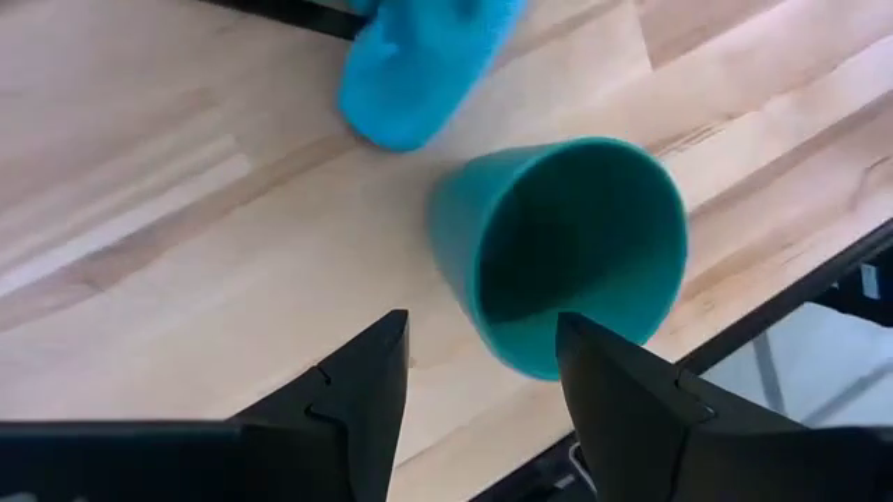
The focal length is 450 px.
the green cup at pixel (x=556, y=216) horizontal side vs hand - right
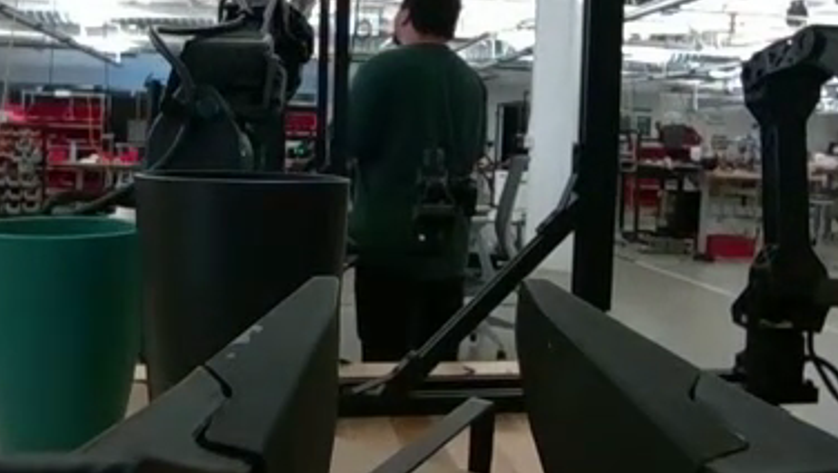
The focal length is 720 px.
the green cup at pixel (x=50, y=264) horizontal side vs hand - left
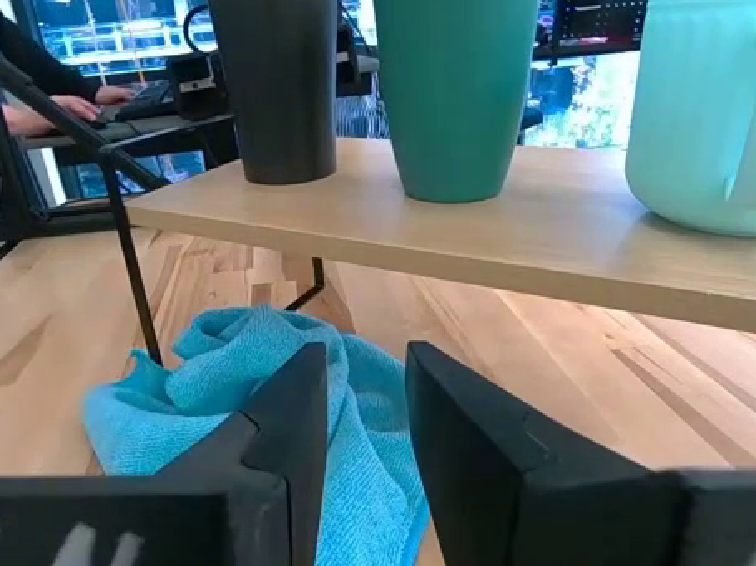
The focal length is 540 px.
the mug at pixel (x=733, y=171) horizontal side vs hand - right
